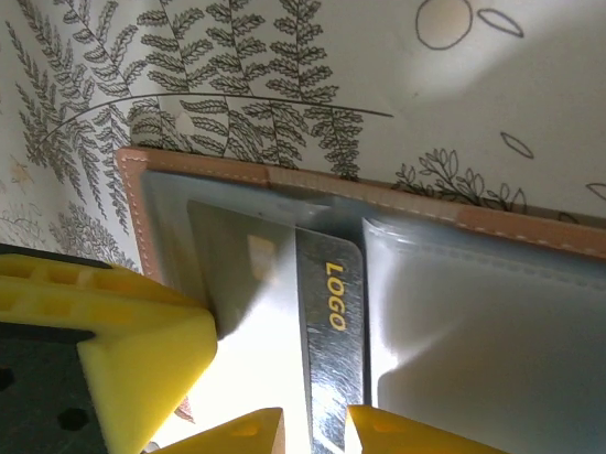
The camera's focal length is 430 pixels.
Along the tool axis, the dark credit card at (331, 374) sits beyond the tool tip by 1.0 cm.
